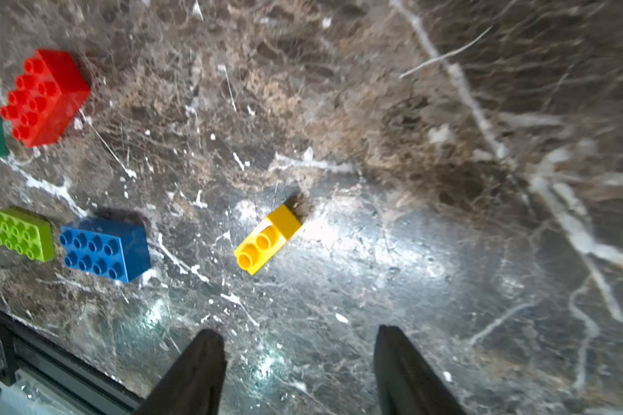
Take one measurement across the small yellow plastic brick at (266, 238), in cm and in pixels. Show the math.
True span ≈ 3.7 cm
Opposite edges: (239, 266), (292, 213)
Apparent span = √((292 − 239)² + (266 − 213)²) = 75 px
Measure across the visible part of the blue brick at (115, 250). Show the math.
True span ≈ 6.8 cm
Opposite edges: (59, 240), (149, 257)
Apparent span = √((149 − 59)² + (257 − 240)²) = 92 px
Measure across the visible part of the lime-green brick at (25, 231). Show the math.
True span ≈ 3.6 cm
Opposite edges: (16, 252), (33, 215)
Apparent span = √((33 − 16)² + (252 − 215)²) = 41 px
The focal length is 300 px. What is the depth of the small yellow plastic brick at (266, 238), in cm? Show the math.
Depth = focal length × true span / apparent span = 300 × 3.7 / 75 = 14.8 cm
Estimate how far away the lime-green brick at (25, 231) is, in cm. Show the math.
Depth = focal length × true span / apparent span = 300 × 3.6 / 41 = 26.3 cm
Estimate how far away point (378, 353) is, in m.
0.10
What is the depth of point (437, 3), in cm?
12.1
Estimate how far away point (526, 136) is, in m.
0.12
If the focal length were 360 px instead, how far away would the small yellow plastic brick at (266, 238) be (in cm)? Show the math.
Depth = focal length × true span / apparent span = 360 × 3.7 / 75 = 17.8 cm
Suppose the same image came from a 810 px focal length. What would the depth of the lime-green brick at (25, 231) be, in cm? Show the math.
Depth = focal length × true span / apparent span = 810 × 3.6 / 41 = 71.1 cm
